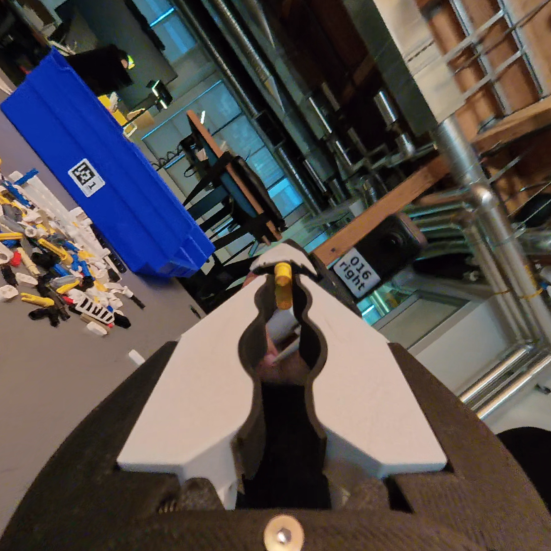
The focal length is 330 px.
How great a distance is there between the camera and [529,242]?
8.259 ft

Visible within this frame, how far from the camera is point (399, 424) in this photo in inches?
2.65

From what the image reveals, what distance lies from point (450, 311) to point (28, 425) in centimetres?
385.6

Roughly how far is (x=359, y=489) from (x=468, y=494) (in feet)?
0.064

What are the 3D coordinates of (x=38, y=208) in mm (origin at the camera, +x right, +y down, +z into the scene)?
(-214, -57, 324)

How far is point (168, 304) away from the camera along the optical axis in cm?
50.8

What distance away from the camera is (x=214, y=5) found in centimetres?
517.1

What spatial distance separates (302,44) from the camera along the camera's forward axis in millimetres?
4652

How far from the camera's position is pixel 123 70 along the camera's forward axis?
2.232 meters

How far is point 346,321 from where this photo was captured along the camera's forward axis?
0.333 ft

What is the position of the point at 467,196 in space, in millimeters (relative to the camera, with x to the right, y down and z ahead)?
(1456, -566, 2532)

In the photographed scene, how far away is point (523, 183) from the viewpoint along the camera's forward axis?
3168 mm

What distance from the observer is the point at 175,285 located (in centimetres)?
63.4

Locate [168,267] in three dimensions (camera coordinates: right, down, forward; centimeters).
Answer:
(-14.8, -0.6, 48.4)
